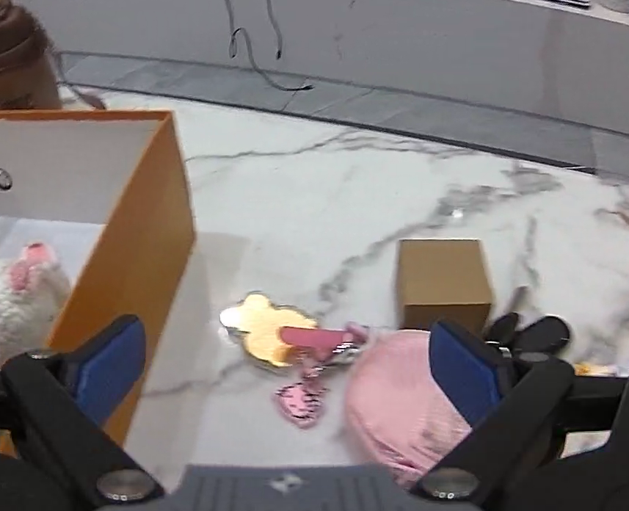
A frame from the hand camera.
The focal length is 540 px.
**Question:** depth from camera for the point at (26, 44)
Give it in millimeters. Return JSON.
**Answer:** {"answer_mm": 499}

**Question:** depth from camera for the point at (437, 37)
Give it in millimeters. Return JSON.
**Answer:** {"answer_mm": 1275}

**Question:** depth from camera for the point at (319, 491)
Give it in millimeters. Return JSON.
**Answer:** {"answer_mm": 58}

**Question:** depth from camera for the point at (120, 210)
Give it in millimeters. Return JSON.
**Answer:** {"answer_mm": 291}

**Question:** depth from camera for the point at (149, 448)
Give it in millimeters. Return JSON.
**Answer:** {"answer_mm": 310}

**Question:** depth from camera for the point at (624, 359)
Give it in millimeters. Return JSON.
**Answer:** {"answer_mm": 345}

